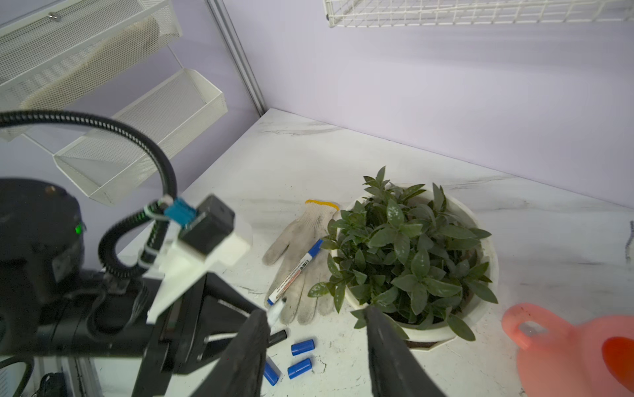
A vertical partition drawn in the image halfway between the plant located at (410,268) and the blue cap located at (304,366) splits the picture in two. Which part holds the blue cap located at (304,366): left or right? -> left
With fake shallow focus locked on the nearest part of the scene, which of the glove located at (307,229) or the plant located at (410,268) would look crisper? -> the plant
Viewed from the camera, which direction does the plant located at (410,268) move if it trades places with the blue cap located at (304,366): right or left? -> left
